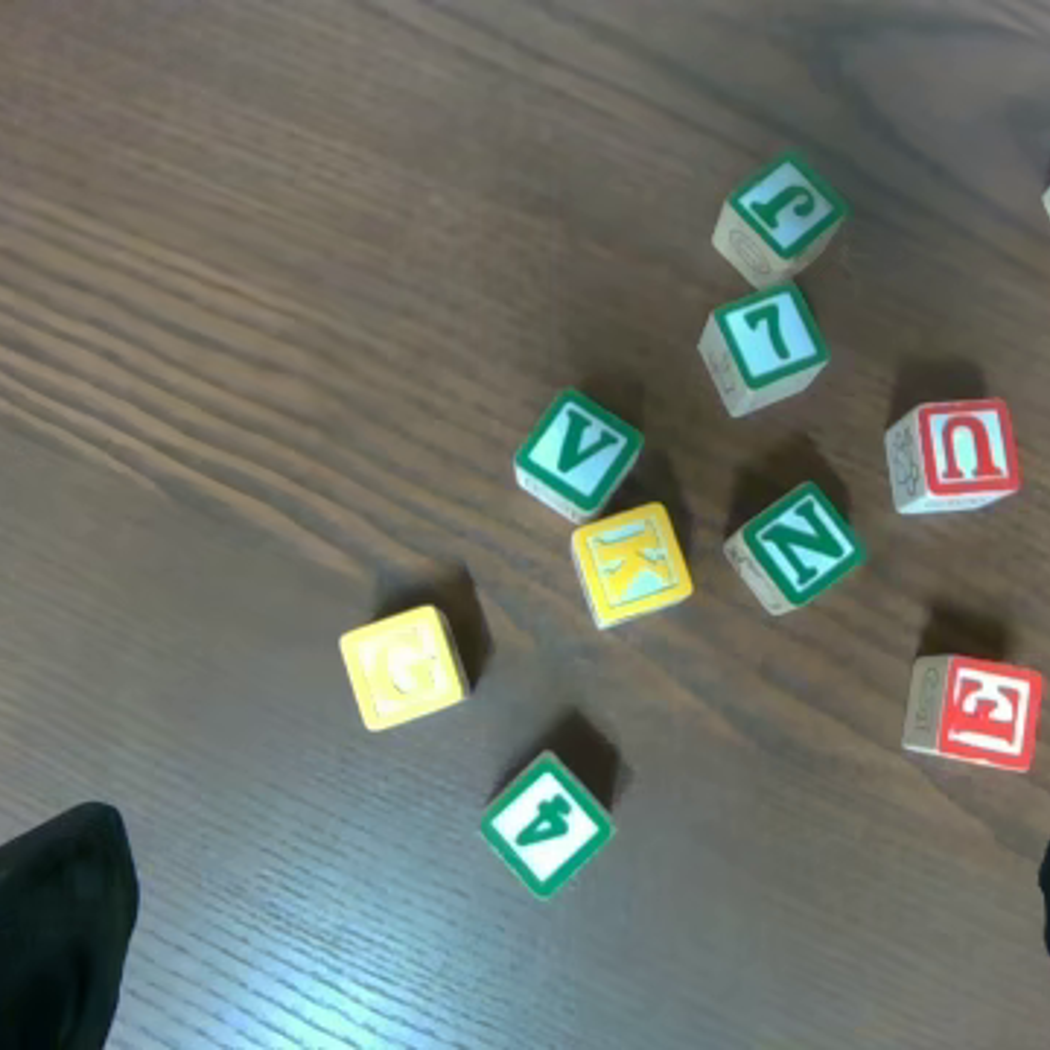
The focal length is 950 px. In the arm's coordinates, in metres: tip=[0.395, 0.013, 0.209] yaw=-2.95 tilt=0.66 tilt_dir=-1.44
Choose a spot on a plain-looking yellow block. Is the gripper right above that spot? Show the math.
Plain-looking yellow block: pixel (395, 651)
Going straight down, the gripper lands at: (545, 766)
Error right in the picture ≈ -0.046 m
Error up in the picture ≈ 0.032 m
Picture right, in the arm's axes = (cos(yaw), sin(yaw)) = (cos(-2.95), sin(-2.95)) = (-0.982, -0.190)
Picture up, in the arm's axes = (-sin(yaw), cos(yaw)) = (0.190, -0.982)
Move = error right · picture right + error up · picture up = -0.046 · (-0.982, -0.190) + 0.032 · (0.190, -0.982) = (0.051, -0.023) m
New position = tip + move = (0.395, 0.013) + (0.051, -0.023) = (0.446, -0.010) m
Length of the move = √(0.051² + (-0.023)²) = 0.056 m
Lined up (within 0.02 m)? 0.056 ≥ 0.02, so no
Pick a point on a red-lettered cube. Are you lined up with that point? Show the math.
Red-lettered cube: pixel (972, 713)
Going straight down, the gripper lands at: (545, 766)
Error right in the picture ≈ 0.128 m
Error up in the picture ≈ 0.017 m
Picture right, in the arm's axes = (cos(yaw), sin(yaw)) = (cos(-2.95), sin(-2.95)) = (-0.982, -0.190)
Picture up, in the arm's axes = (-sin(yaw), cos(yaw)) = (0.190, -0.982)
Move = error right · picture right + error up · picture up = 0.128 · (-0.982, -0.190) + 0.017 · (0.190, -0.982) = (-0.122, -0.041) m
New position = tip + move = (0.395, 0.013) + (-0.122, -0.041) = (0.273, -0.028) m
Length of the move = √((-0.122)² + (-0.041)²) = 0.129 m
Lined up (within 0.02 m)? 0.129 ≥ 0.02, so no
